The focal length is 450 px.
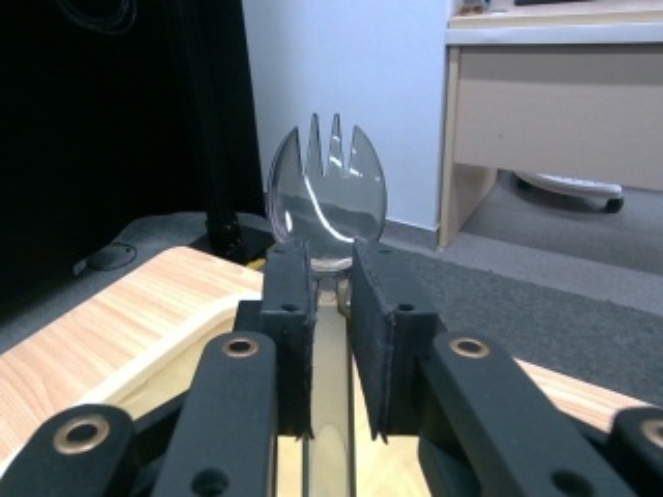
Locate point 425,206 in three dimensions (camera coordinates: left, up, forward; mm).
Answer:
(-310, 141, 1532)

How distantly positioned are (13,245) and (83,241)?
23.4 cm

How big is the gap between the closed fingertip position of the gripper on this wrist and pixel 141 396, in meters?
0.150

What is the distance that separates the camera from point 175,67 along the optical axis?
1253mm

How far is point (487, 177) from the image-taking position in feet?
5.974

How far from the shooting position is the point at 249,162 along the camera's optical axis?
1679 millimetres

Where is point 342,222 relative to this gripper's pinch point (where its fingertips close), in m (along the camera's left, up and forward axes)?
(-0.005, 0.014, 0.026)

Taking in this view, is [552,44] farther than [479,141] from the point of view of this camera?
No

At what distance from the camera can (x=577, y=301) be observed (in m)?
1.323

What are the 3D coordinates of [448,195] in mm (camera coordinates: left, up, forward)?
(-370, 169, 1478)

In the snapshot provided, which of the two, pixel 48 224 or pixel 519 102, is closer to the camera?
pixel 519 102

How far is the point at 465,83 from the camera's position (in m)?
1.281

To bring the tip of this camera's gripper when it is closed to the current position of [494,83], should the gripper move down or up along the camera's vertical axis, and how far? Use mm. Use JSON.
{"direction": "up", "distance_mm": 448}

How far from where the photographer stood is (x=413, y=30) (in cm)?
125.2

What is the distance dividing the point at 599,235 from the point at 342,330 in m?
1.740

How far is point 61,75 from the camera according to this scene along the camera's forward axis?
1.287 m

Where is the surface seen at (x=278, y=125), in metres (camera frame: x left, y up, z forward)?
(0.200, 0.461, 1.675)

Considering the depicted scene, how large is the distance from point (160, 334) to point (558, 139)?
3.838 feet

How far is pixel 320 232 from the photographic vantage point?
0.449 ft

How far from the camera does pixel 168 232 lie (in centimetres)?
183.1

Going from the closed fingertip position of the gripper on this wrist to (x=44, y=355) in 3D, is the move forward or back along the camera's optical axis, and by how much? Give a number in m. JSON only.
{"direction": "forward", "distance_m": 0.314}

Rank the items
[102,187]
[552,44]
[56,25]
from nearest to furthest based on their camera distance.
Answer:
[552,44], [56,25], [102,187]

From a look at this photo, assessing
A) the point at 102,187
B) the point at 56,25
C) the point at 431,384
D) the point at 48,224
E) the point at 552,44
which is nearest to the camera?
the point at 431,384

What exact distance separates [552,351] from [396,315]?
125.4 cm

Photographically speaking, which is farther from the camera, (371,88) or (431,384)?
(371,88)

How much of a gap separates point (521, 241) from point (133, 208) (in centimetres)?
139.9

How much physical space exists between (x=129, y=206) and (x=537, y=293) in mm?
1413
